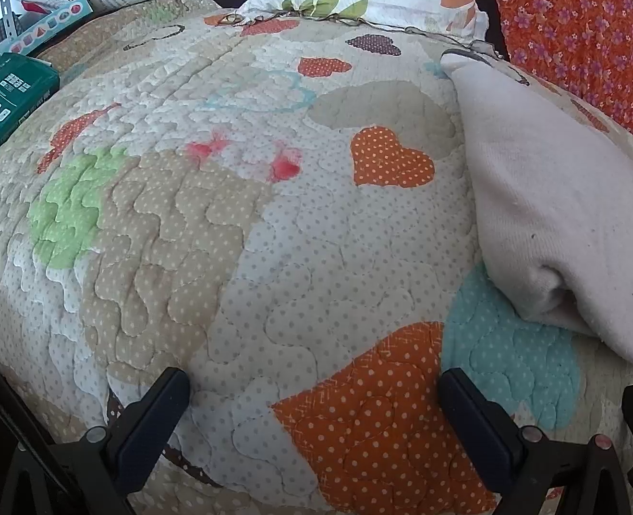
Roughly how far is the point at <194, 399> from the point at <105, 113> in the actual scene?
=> 249 mm
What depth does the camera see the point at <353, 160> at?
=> 167 mm
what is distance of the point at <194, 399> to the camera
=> 97 mm
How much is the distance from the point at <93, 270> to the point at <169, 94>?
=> 193 mm
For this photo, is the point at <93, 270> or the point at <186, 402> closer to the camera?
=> the point at <186, 402>
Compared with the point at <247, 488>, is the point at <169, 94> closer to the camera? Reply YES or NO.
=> NO
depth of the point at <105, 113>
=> 190 mm
